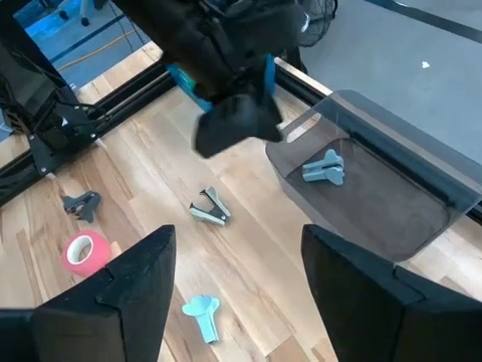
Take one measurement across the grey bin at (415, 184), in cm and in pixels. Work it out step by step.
True span ≈ 21.6 cm
Edges: (285, 128), (450, 225)
Span in pixels = sqrt((450 - 285)^2 + (225 - 128)^2) = 191 px
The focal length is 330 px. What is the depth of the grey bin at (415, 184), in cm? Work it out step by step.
Depth = focal length * true span / span in pixels = 330 * 21.6 / 191 = 37.3 cm
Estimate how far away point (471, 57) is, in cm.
150.5
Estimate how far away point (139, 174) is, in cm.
54.6
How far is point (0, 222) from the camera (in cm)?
58.3
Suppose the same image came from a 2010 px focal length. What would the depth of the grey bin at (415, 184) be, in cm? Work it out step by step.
Depth = focal length * true span / span in pixels = 2010 * 21.6 / 191 = 227.3 cm
